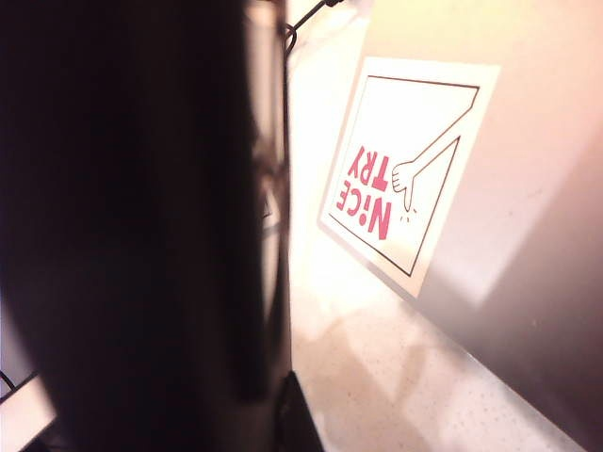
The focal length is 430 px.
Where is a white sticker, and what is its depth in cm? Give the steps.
Location: (417, 112)
Opposite edges: (367, 259), (433, 62)
Apparent span = √((433 − 367)² + (259 − 62)²) = 208 px
True span ≈ 9.0 cm
Depth = focal length × true span ÷ apparent span = 430 × 9.0 ÷ 208 = 18.6 cm
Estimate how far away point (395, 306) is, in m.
0.216
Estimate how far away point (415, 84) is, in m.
0.185
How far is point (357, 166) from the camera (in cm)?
21.9
